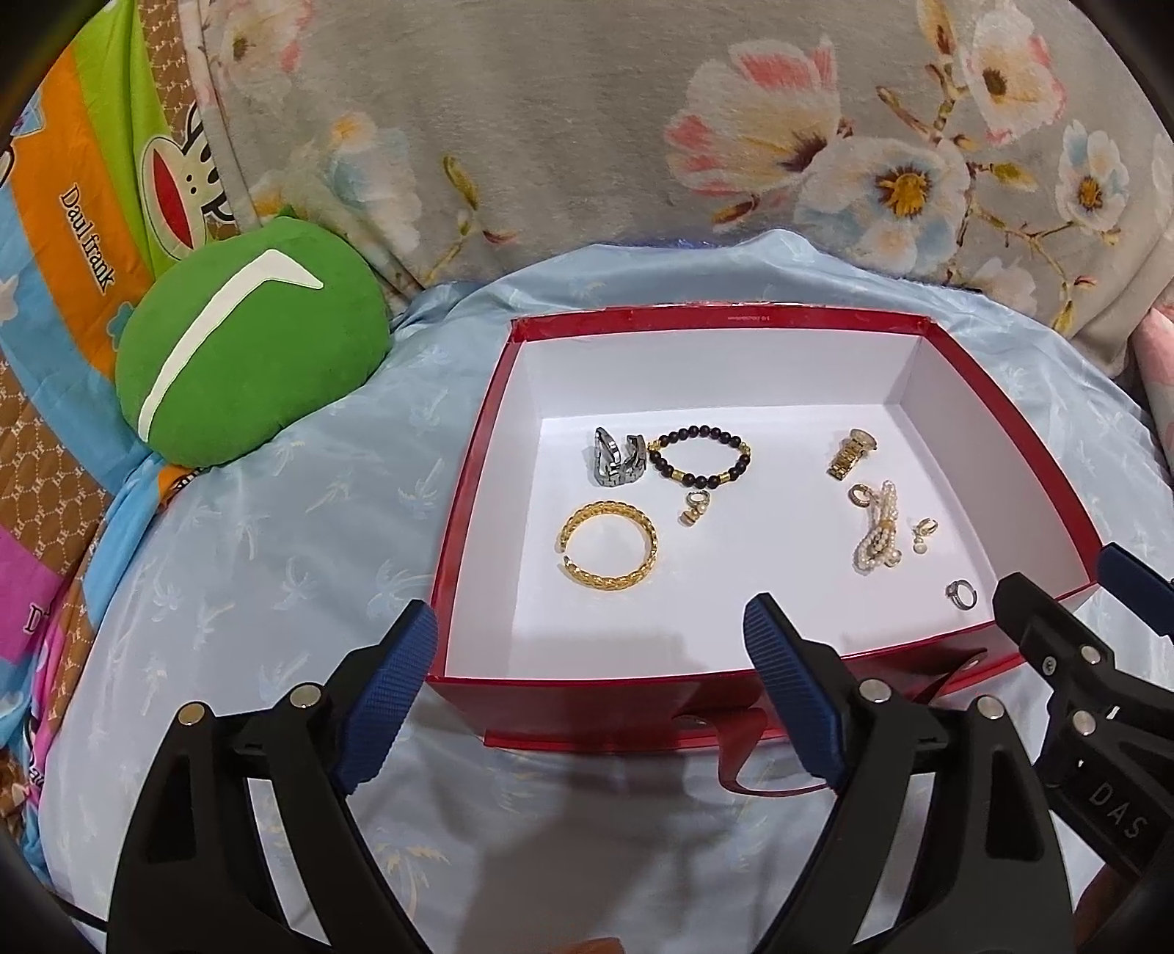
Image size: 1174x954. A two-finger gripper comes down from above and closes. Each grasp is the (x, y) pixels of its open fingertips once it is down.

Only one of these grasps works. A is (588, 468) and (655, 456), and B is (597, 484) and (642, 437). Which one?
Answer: A

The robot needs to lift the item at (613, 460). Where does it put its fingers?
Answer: [[581, 462], [660, 457]]

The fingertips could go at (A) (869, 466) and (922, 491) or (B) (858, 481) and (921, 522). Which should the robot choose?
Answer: B

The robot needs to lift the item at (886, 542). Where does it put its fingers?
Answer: [[857, 502], [914, 530]]

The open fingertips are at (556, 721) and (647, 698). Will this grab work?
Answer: No

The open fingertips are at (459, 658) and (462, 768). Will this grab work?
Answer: No

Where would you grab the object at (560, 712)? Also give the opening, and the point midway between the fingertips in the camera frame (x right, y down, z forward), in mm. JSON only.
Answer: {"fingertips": [[586, 752], [616, 669]], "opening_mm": 33, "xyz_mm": [5, 82, 143]}

